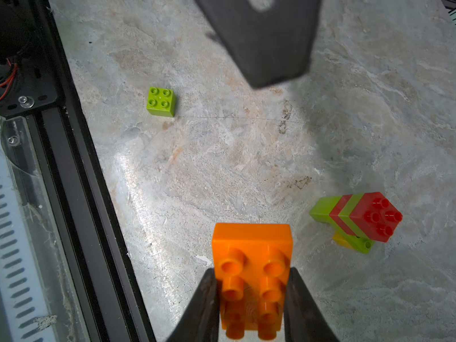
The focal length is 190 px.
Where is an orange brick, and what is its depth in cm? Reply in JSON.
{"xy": [252, 248], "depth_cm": 7.2}
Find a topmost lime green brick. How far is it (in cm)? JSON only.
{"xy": [160, 103], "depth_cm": 26.1}
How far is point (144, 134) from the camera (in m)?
0.274
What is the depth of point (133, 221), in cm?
25.4
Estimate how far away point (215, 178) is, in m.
0.277
